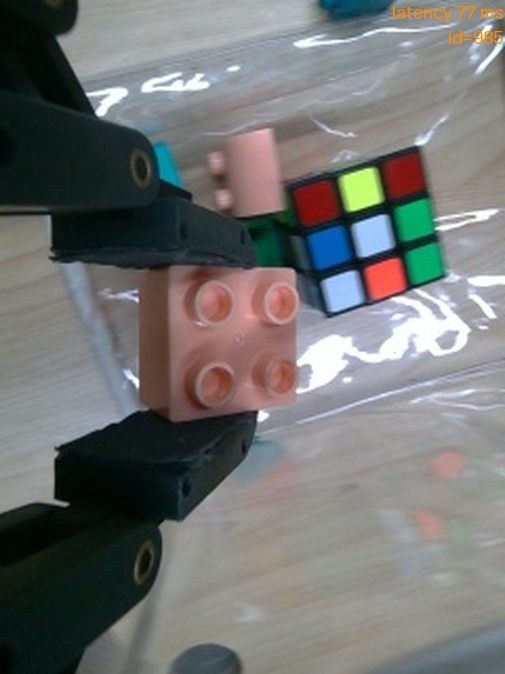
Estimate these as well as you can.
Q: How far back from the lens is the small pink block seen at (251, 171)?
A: 176 millimetres
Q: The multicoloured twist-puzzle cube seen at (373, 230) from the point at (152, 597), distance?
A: 248 millimetres
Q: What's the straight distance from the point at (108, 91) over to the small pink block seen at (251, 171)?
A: 84 millimetres
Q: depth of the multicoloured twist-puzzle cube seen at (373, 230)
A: 177 millimetres
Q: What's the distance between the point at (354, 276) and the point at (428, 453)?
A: 153 millimetres
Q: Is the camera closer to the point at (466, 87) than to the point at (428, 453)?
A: yes
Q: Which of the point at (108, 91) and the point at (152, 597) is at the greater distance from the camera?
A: the point at (152, 597)
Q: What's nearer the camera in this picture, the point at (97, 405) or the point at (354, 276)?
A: the point at (354, 276)
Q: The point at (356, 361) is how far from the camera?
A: 257 millimetres
